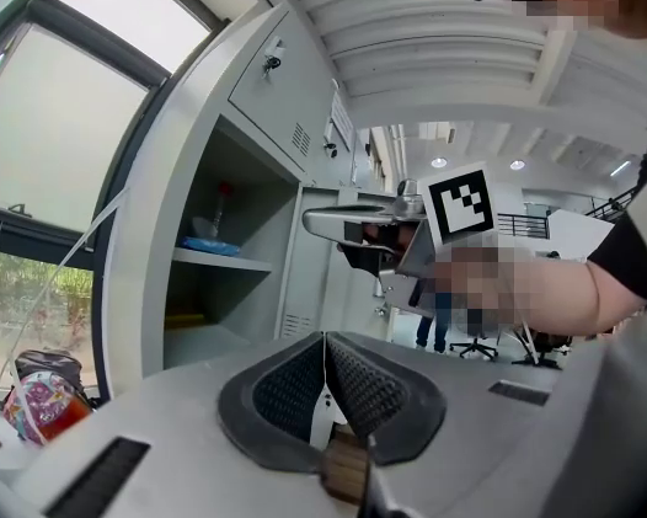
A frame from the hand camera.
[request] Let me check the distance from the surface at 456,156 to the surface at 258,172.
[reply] 6.16 meters
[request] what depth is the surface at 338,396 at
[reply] 0.10 meters
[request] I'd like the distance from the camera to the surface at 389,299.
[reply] 0.20 meters
